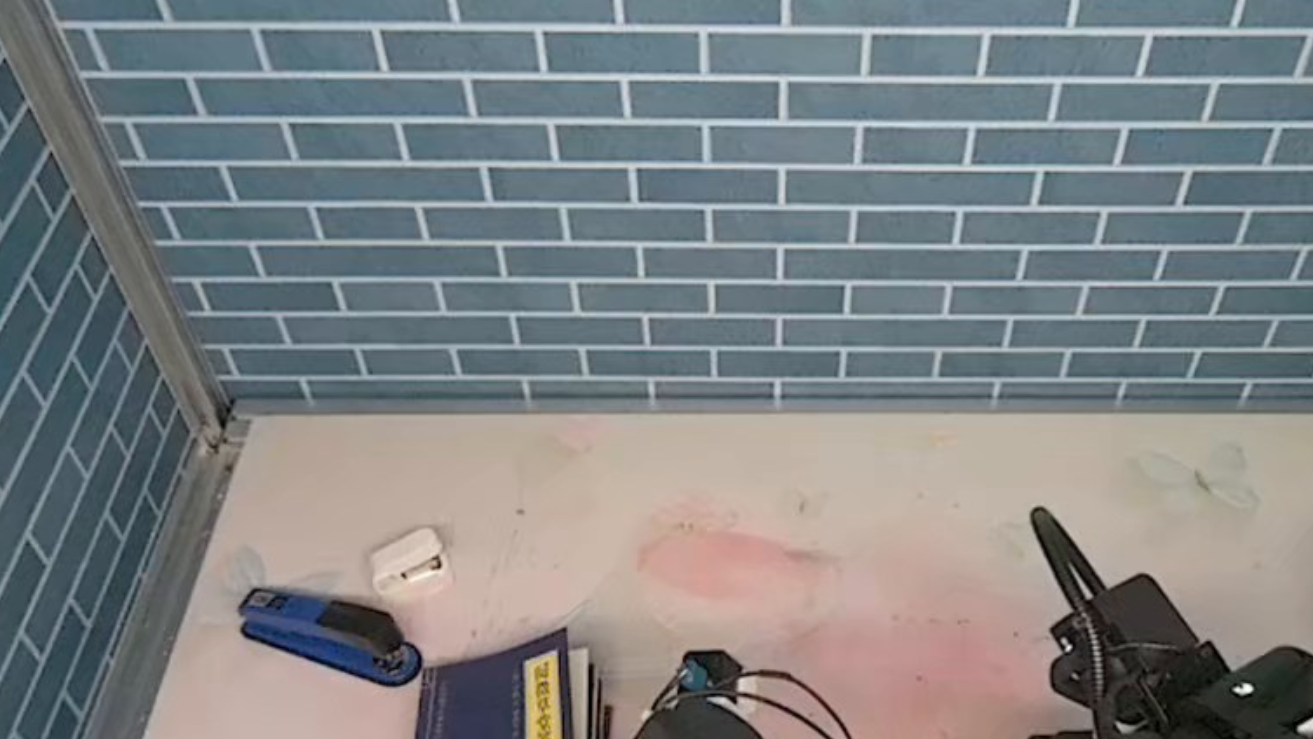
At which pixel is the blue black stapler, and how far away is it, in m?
(361, 638), 1.020 m
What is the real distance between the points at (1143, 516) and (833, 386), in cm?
32.1
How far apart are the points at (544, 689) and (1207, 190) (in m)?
0.684
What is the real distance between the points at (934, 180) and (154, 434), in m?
0.750
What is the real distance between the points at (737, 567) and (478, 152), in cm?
41.0
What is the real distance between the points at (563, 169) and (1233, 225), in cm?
58.0
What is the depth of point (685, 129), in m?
1.041
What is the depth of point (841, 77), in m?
1.001
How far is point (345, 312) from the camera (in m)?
1.187
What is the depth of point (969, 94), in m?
1.014
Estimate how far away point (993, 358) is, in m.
1.232
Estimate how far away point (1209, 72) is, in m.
1.002
